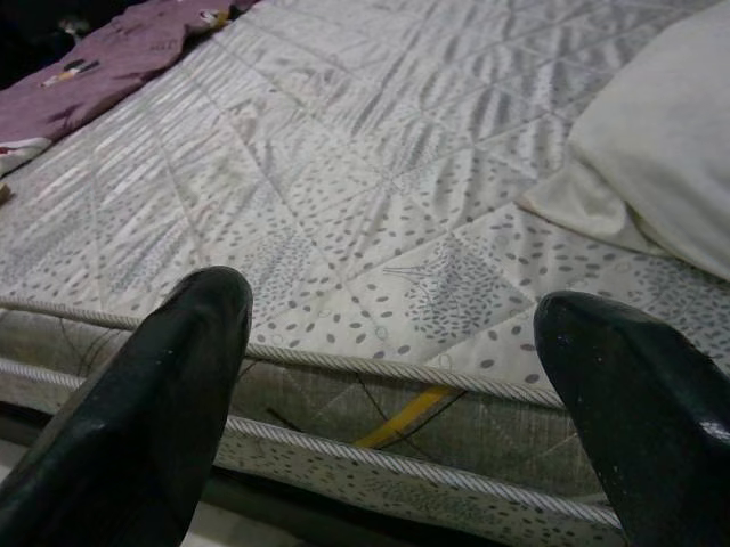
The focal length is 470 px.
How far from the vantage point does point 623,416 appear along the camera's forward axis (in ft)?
0.236

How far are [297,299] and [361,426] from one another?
110mm

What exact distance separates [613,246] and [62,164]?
0.731 meters

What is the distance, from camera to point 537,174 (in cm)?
41.0

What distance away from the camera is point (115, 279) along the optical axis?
43.8 cm

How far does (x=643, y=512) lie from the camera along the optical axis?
68mm

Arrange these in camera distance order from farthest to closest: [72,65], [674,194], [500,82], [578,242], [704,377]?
[72,65] > [500,82] > [578,242] > [674,194] > [704,377]

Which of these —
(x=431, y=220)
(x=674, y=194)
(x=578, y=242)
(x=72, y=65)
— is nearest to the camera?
(x=674, y=194)

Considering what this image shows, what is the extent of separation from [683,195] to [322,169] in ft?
1.088

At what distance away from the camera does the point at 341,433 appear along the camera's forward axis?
323mm

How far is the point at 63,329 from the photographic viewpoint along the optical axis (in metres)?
0.414

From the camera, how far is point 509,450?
0.916 feet

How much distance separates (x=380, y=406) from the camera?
0.303m

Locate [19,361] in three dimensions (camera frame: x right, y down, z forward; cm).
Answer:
(-35.0, 8.9, 46.6)

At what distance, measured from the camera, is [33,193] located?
628 millimetres

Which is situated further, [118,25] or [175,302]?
[118,25]

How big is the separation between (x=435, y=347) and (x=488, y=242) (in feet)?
0.349

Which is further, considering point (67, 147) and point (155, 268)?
point (67, 147)

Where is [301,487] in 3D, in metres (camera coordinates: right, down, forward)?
(-0.062, 0.203, 0.439)

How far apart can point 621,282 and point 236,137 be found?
0.486 meters

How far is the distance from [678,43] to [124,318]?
46.1 cm

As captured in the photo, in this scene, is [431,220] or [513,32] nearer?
[431,220]

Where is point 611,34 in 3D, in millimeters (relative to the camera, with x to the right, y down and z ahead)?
(315, -307, 588)
